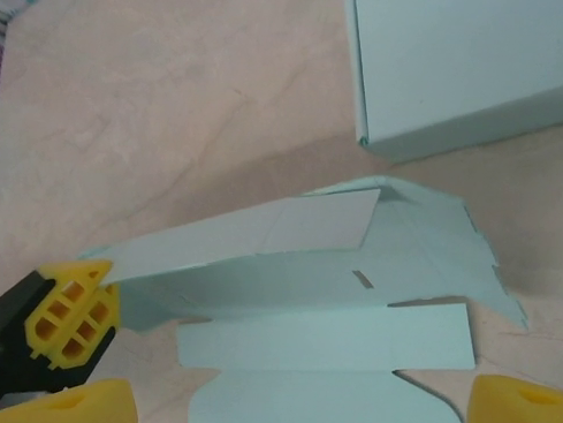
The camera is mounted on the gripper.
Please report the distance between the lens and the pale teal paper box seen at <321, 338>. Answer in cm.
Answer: 29.5 cm
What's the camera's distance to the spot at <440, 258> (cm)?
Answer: 21.6 cm
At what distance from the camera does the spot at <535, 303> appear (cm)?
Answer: 22.5 cm
